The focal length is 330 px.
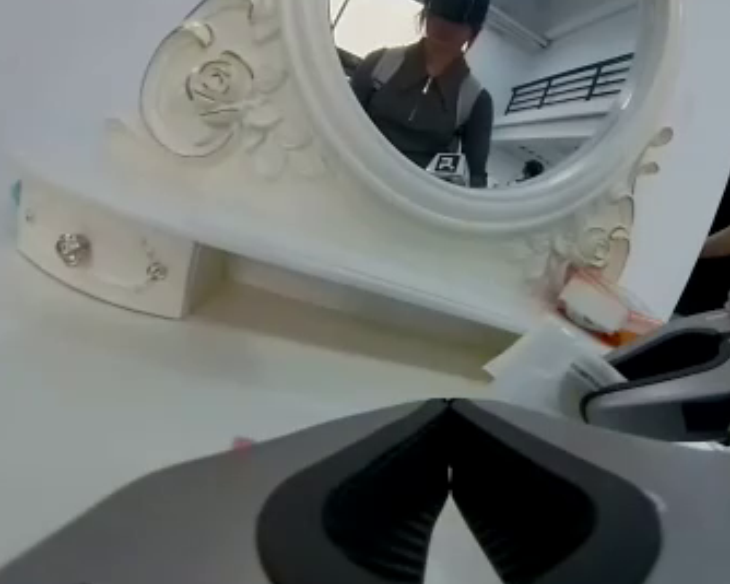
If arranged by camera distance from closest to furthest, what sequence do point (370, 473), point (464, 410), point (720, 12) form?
point (370, 473)
point (464, 410)
point (720, 12)

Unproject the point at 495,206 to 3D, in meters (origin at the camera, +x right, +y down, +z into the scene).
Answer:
(0.146, -0.097, 0.346)

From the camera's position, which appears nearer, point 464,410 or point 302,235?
point 464,410

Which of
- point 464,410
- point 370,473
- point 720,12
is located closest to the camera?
point 370,473

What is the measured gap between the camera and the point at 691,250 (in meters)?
0.465

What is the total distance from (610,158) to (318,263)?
1.284 ft

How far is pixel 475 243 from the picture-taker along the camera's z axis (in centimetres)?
37.8

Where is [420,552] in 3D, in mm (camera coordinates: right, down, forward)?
(13, 83, 92)

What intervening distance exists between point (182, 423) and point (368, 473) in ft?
0.537

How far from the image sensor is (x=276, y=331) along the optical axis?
1.039 feet

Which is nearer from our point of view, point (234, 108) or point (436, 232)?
point (234, 108)

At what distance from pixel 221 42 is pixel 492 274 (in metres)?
0.402

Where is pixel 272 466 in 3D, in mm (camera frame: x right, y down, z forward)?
(-23, 41, 75)

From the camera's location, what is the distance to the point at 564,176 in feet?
1.136

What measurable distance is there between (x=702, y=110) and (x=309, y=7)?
651 mm

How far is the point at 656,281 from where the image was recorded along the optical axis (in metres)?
0.458

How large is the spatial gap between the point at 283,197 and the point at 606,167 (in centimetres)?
40.3

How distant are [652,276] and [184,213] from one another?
0.673 metres

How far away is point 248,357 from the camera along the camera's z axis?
268mm

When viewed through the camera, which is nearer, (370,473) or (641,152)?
(370,473)

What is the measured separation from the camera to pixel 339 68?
0.284 meters

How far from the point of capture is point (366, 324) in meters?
0.386

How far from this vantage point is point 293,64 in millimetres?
278
